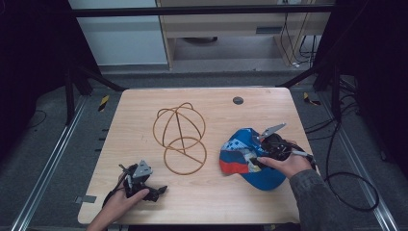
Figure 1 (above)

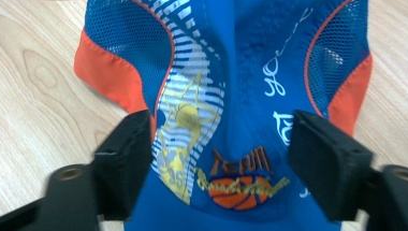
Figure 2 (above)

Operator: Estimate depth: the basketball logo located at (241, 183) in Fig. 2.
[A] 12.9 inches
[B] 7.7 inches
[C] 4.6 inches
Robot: C
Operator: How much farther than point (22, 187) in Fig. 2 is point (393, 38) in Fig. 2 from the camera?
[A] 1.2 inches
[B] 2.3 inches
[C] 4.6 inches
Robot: A
